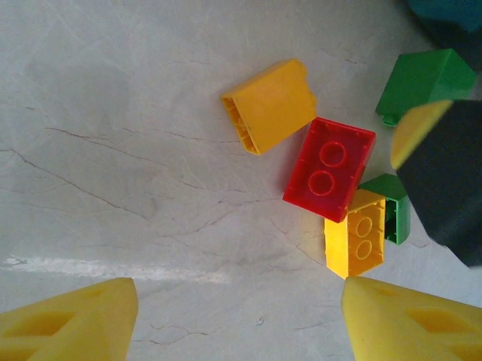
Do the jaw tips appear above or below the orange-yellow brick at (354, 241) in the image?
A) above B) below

B)

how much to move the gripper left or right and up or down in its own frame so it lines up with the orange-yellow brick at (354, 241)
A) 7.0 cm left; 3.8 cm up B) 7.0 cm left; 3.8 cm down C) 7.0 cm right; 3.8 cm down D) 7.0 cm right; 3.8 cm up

C)

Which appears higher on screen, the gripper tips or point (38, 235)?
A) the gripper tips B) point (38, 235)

B)

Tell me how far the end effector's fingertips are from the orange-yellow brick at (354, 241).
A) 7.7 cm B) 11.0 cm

B)

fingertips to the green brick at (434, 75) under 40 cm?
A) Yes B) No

A)

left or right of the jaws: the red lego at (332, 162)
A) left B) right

B)

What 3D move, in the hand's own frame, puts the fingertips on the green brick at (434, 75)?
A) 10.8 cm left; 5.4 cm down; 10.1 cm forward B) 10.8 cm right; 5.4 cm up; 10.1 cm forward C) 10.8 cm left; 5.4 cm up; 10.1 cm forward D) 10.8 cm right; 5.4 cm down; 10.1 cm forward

B)

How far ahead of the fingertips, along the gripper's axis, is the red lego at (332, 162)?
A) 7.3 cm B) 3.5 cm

A)

